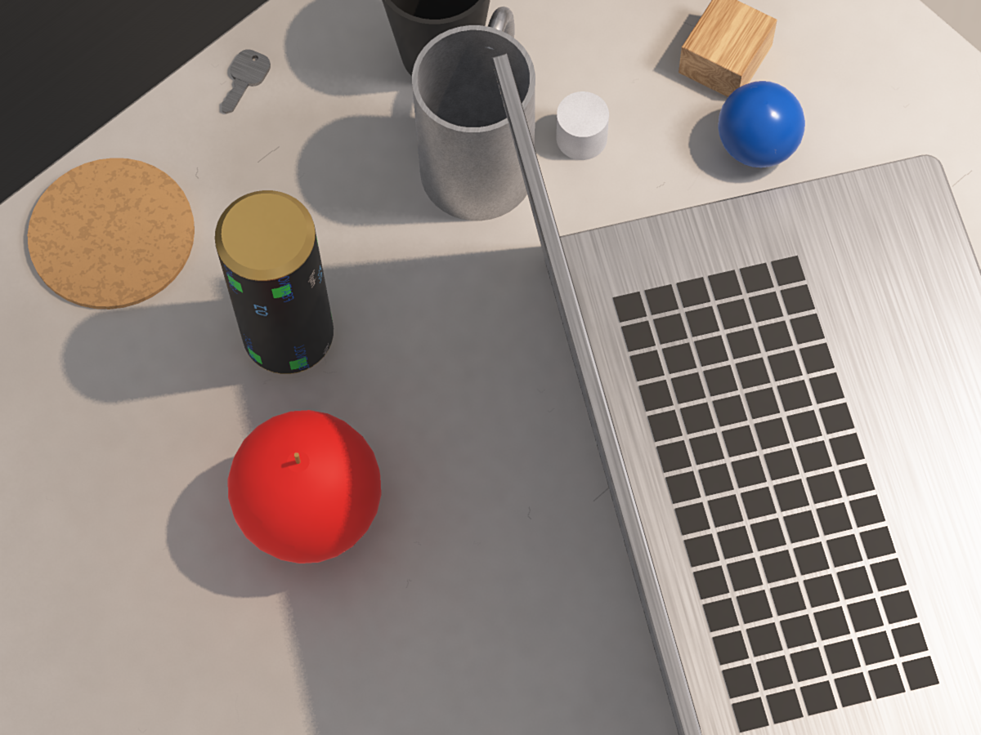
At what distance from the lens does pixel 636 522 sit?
3.319ft

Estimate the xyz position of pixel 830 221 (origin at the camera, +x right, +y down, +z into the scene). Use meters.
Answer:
(0.199, -0.085, 1.311)

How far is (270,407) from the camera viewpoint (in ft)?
4.208

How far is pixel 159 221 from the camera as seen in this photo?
4.350 feet

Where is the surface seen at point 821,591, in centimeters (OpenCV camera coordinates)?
(18.1, 12.2, 122.1)

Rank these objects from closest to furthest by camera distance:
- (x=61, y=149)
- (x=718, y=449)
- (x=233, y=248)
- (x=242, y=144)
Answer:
1. (x=233, y=248)
2. (x=718, y=449)
3. (x=242, y=144)
4. (x=61, y=149)

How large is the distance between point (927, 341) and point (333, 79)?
0.391m

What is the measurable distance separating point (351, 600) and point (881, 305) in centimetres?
34.7

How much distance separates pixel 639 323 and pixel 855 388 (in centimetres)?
12.8

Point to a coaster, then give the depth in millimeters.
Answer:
[110, 233], 1323 millimeters

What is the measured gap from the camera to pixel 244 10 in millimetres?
2018

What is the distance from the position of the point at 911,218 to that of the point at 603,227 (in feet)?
0.592

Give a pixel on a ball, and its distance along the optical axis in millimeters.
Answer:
(761, 124), 1297 millimeters

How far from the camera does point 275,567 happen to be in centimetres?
124.5

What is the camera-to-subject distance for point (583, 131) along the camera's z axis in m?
1.318

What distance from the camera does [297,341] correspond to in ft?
4.097

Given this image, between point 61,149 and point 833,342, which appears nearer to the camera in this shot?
point 833,342

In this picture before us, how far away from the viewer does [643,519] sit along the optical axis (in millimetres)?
1240
